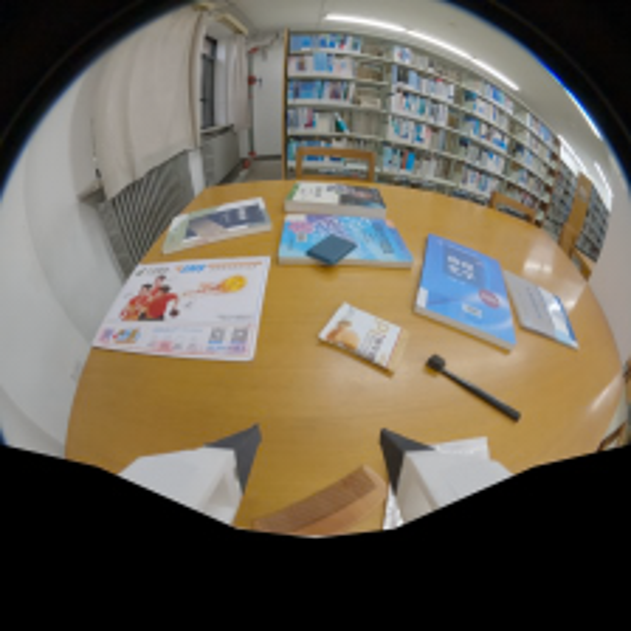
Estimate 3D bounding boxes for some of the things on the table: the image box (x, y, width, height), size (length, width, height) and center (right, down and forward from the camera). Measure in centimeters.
1. black toothbrush: [425, 355, 96, 65]; [17.4, 2.1, 1.6]; [21.4, 10.2, 25.9] cm

